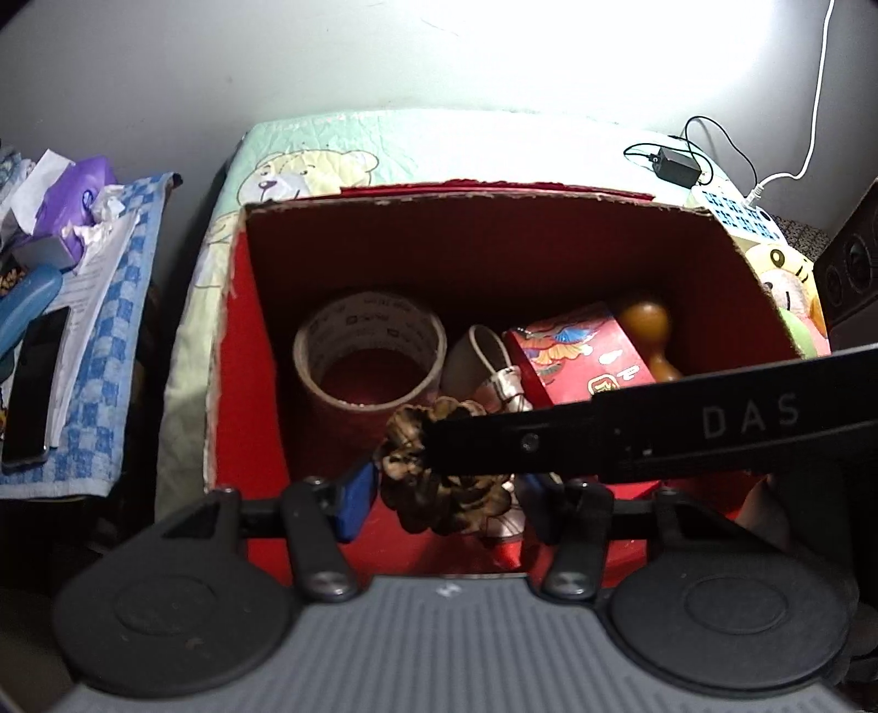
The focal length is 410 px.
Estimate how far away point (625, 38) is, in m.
0.43
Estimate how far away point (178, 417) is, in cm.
24.5
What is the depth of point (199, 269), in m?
0.32
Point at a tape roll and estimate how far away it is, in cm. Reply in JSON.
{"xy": [364, 320], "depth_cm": 26.4}
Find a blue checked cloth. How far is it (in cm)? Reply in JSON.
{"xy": [108, 360], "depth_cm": 27.4}
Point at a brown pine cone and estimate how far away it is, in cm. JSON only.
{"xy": [446, 506], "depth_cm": 13.1}
